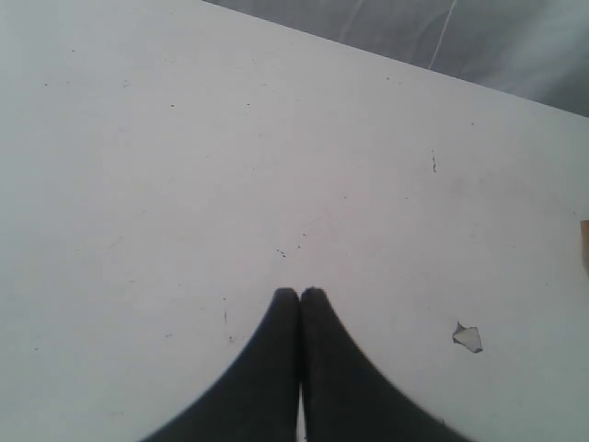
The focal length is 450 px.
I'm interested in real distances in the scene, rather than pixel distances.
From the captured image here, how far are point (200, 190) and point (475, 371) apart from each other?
23.1cm

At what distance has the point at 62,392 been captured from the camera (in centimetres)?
22.4

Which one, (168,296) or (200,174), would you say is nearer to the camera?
(168,296)

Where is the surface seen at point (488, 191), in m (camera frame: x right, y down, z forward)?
(0.193, -0.009, 0.452)

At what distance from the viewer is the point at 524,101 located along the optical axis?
65.2 centimetres

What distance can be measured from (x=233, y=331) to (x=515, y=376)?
181 mm

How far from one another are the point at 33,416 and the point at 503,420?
249mm

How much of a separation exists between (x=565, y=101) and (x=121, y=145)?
0.689 metres

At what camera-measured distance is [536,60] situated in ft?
2.340

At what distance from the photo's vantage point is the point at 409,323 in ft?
0.994

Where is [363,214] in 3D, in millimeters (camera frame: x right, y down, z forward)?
(59, 12, 380)

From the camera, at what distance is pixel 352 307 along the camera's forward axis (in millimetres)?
303

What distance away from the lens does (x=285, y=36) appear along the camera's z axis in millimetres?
641

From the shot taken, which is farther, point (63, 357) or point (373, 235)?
point (373, 235)

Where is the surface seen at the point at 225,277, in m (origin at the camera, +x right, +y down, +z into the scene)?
(-0.045, 0.051, 0.298)

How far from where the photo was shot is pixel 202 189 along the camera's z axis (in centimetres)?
35.8

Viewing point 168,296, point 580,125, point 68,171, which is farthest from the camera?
point 580,125

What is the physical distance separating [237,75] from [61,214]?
277mm

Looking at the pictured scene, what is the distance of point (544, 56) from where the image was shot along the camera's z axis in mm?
707

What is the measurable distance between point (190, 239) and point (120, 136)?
0.430 feet

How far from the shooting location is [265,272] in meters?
0.309

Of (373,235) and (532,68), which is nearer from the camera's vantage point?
(373,235)

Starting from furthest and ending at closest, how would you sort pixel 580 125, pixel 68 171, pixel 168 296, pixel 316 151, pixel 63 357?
pixel 580 125 > pixel 316 151 > pixel 68 171 > pixel 168 296 > pixel 63 357
